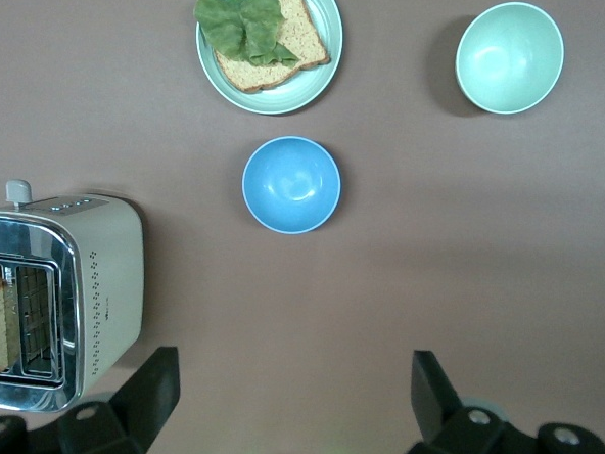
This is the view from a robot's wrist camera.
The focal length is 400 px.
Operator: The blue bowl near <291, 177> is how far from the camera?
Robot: 58.6 cm
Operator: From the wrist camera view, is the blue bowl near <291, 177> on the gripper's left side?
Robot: yep
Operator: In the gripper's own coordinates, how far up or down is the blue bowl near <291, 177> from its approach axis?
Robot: up: 9.1 cm
